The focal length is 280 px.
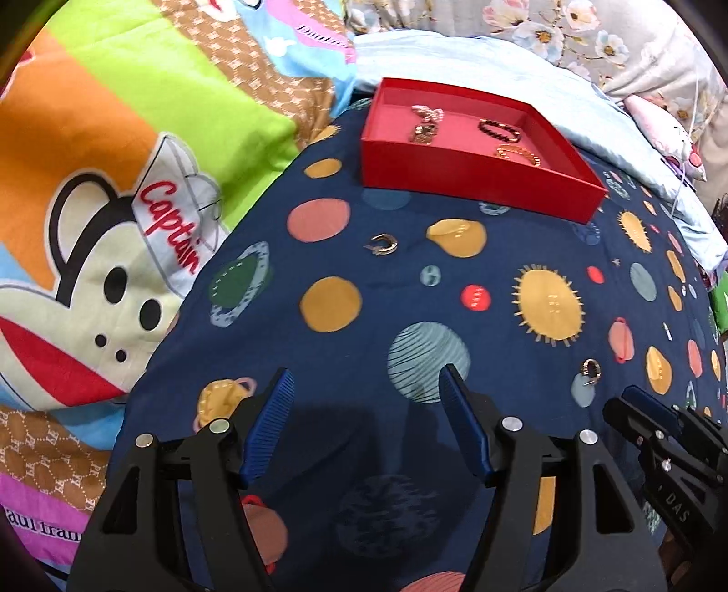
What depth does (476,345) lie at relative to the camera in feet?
0.52

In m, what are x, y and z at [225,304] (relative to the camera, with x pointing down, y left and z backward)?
(0.006, 0.092, -0.170)

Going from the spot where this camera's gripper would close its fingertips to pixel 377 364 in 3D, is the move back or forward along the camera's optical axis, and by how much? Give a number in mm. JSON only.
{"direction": "forward", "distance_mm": 22}

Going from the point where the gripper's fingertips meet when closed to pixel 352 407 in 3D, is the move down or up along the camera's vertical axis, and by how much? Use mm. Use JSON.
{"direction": "down", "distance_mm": 24}

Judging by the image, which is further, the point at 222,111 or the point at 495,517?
the point at 222,111

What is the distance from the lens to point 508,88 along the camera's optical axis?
1.256 feet

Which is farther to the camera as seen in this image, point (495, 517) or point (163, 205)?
point (163, 205)

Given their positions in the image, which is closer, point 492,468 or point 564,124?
point 492,468

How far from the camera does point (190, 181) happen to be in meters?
0.16

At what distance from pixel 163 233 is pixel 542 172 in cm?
30.5

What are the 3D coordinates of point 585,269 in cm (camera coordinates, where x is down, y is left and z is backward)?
(-2.4, -20.1, -19.5)

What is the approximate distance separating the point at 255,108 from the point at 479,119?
320 mm

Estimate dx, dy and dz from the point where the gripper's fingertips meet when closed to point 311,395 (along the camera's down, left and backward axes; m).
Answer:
(0.019, 0.028, -0.012)

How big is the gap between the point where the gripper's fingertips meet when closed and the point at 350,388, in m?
0.02

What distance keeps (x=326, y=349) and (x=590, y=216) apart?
283mm

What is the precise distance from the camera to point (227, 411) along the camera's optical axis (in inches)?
5.33

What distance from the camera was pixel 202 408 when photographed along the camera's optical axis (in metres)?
0.14

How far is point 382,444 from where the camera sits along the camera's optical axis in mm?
129

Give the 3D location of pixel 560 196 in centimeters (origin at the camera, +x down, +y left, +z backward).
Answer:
(-9.2, -18.3, -20.2)

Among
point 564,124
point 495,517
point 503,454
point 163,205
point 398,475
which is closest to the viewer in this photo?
point 495,517

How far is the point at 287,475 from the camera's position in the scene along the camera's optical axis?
119 mm

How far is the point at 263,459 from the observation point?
0.241 ft

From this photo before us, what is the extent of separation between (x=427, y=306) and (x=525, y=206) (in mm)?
153

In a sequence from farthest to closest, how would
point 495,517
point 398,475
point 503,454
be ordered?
1. point 398,475
2. point 503,454
3. point 495,517

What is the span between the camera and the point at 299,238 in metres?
0.20

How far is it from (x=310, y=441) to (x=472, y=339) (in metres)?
0.11

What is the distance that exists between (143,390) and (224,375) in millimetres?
68
